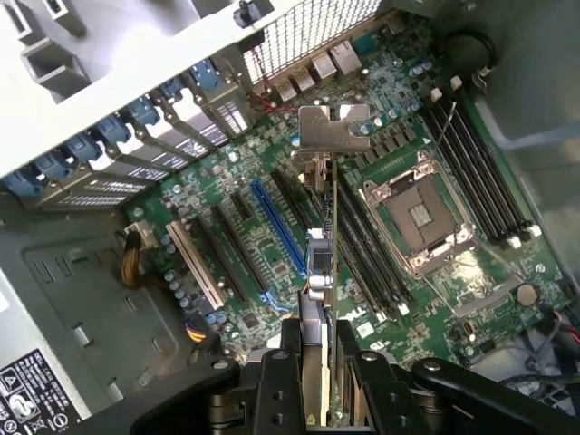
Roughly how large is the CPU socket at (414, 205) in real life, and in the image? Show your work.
Actual size ≈ 8.5 cm
Edges: (398, 175), (444, 259)
Size in pixels = √((444 − 398)² + (259 − 175)²) = 96 px
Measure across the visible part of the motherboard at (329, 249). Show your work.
Actual size ≈ 30.6 cm
Edges: (205, 323), (497, 151)
Size in pixels = √((497 − 205)² + (323 − 151)²) = 339 px
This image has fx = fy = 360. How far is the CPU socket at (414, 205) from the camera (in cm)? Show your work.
Distance = focal length × actual size / size in pixels = 360 × 8.5 / 96 = 31.9 cm
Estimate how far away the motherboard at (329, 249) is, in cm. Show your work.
Distance = focal length × actual size / size in pixels = 360 × 30.6 / 339 = 32.5 cm
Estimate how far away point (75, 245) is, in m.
0.24
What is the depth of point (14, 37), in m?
0.33
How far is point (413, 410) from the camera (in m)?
0.08
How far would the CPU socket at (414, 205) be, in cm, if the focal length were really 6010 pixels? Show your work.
Distance = focal length × actual size / size in pixels = 6010 × 8.5 / 96 = 532.1 cm
